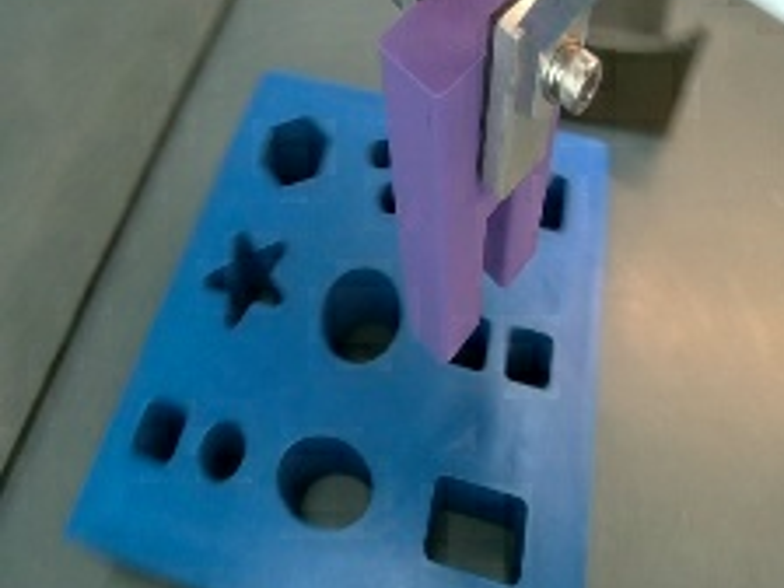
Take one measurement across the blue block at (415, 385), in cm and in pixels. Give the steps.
Actual size: about 22.9 cm
Endpoints: (151, 329), (593, 423)
Size in the image = sqrt((593 - 151)^2 + (423 - 329)^2) = 452 px
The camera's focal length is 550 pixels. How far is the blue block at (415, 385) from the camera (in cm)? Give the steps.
Distance from the camera = focal length * actual size / size in the image = 550 * 22.9 / 452 = 27.9 cm
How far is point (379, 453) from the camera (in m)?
0.260
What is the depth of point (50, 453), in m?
0.310
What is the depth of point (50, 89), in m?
0.323
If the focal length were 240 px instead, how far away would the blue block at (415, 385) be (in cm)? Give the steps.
Distance from the camera = focal length * actual size / size in the image = 240 * 22.9 / 452 = 12.2 cm
